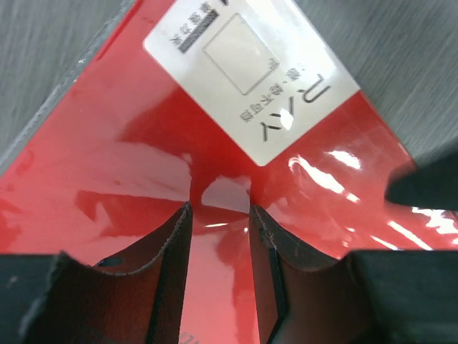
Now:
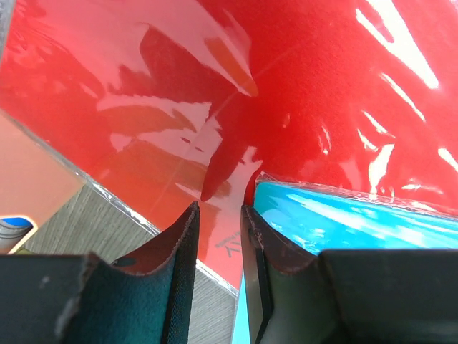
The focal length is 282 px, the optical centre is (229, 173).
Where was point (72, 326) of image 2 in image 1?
on the gripper
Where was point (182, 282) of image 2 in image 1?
on the gripper
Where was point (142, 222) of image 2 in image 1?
out of view
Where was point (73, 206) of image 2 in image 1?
out of view
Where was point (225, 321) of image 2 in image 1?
out of view
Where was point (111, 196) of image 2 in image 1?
out of view
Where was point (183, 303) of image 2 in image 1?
on the gripper
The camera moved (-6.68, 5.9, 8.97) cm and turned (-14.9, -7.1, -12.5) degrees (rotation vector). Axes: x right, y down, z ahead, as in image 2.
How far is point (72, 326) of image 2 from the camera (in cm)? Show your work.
Match in image 1: it moves with the camera, so can't triangulate
Estimated depth ~ 2.9 cm
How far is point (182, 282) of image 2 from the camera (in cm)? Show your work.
Match in image 1: it moves with the camera, so can't triangulate
Estimated depth ~ 7.8 cm
